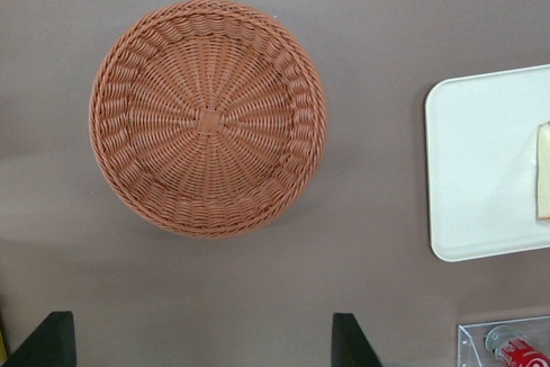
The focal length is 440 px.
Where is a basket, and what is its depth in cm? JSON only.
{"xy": [208, 116], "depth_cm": 57.6}
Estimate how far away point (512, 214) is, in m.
0.64
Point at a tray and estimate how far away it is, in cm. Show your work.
Position in the image: (474, 162)
Edge pixels: (509, 71), (517, 251)
Span in the image = sqrt((517 - 509)^2 + (251 - 71)^2) = 180 px
Real span ≈ 26.5 cm
Depth = focal length * real span / span in the image = 440 * 26.5 / 180 = 64.8 cm
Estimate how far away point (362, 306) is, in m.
0.67
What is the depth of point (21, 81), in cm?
57.2
